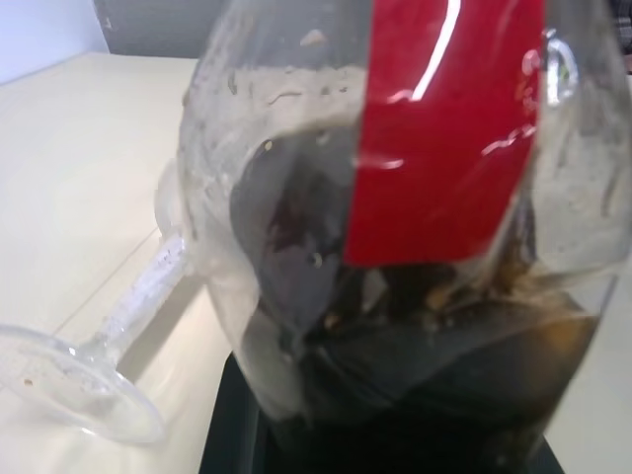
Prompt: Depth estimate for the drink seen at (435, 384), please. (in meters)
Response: 0.082 meters

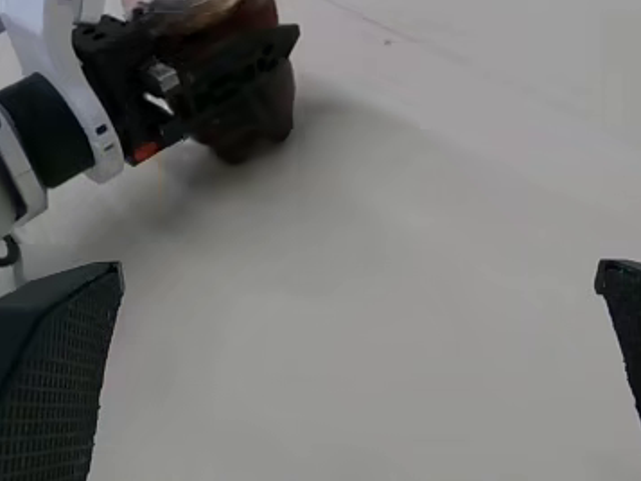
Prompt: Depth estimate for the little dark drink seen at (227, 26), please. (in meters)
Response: 0.325 meters

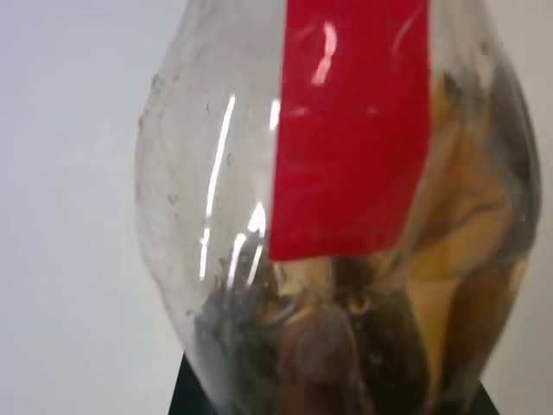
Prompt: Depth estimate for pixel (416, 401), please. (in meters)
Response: 0.055 meters

